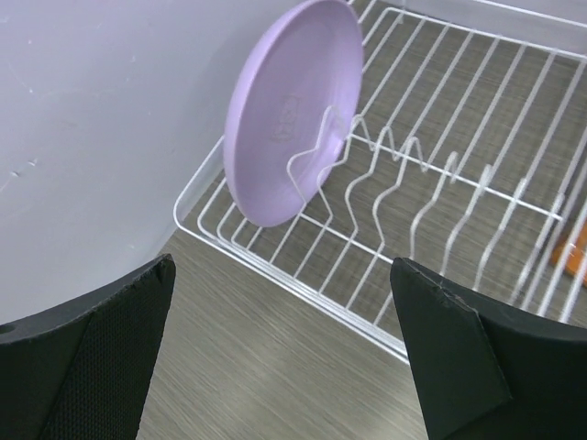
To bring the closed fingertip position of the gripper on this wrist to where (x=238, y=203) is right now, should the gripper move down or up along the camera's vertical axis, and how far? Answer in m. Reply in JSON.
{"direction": "up", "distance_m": 0.032}

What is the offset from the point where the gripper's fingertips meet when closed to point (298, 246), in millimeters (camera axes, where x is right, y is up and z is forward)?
(8, -8, 238)

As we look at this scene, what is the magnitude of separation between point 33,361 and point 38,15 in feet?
0.875

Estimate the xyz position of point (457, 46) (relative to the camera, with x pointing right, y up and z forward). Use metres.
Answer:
(0.194, 0.210, 0.426)

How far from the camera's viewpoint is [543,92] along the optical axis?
38.4 centimetres

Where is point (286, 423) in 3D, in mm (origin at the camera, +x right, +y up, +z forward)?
(-7, -187, 331)

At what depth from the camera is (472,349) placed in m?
0.086

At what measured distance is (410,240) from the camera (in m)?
0.364

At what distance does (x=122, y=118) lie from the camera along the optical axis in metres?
0.323

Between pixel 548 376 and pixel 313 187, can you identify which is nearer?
pixel 548 376

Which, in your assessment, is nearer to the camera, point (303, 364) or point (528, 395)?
point (528, 395)

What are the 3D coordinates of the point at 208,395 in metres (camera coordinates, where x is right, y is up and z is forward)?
(-0.085, -0.171, 0.353)

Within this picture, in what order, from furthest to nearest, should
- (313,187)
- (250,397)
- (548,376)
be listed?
(313,187), (250,397), (548,376)

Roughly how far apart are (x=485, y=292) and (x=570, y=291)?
0.235ft

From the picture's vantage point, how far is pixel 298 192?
14.49 inches

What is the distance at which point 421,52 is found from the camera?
434mm

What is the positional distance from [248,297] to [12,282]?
0.695 feet

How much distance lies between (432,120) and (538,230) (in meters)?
0.157

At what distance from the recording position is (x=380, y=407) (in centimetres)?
32.1

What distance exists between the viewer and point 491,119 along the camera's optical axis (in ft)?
1.270

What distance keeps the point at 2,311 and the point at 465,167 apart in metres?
0.465

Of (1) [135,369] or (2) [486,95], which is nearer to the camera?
(1) [135,369]

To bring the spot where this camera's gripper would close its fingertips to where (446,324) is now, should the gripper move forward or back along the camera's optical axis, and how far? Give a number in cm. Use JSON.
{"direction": "back", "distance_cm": 4.9}

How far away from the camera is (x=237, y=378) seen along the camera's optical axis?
35.4 cm

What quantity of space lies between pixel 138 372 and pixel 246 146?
19.5cm

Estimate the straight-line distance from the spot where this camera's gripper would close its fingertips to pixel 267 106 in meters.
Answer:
0.179

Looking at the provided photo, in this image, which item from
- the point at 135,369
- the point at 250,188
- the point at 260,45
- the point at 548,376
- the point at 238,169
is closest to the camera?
the point at 548,376
